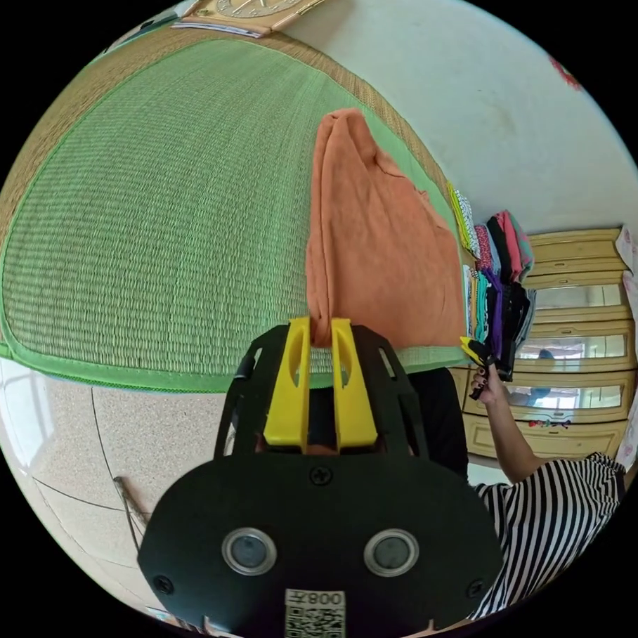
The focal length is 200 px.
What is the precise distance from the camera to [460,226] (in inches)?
32.63

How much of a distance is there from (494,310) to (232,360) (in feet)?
3.392

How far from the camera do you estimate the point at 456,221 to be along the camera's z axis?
830 millimetres

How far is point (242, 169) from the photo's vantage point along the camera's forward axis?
17.3cm

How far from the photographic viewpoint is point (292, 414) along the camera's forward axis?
6.8cm

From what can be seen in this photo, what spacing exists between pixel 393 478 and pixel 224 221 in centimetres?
22.4

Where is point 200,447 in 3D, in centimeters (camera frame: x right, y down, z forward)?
(-51.7, 54.9, 64.5)

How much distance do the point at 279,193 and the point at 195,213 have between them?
101 millimetres

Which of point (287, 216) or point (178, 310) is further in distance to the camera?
point (287, 216)

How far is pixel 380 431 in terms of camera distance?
6.2 cm

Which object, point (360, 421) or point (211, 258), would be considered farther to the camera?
point (211, 258)

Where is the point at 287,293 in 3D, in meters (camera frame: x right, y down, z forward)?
(-0.036, -0.029, 0.221)

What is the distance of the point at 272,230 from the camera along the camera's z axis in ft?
0.674

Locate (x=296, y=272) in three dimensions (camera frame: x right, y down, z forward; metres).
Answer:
(-0.026, -0.055, 0.229)

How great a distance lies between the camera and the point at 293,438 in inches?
2.38

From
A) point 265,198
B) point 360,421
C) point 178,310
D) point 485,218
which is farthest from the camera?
point 485,218

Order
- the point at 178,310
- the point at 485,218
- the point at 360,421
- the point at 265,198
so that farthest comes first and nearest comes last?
the point at 485,218, the point at 265,198, the point at 178,310, the point at 360,421

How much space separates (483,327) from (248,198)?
3.273 feet

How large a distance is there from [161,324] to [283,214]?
0.174 metres

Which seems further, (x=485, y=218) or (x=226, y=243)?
(x=485, y=218)

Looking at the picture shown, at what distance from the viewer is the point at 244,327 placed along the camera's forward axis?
0.191 metres

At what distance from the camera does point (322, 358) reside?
0.752ft

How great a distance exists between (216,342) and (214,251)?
0.287 ft
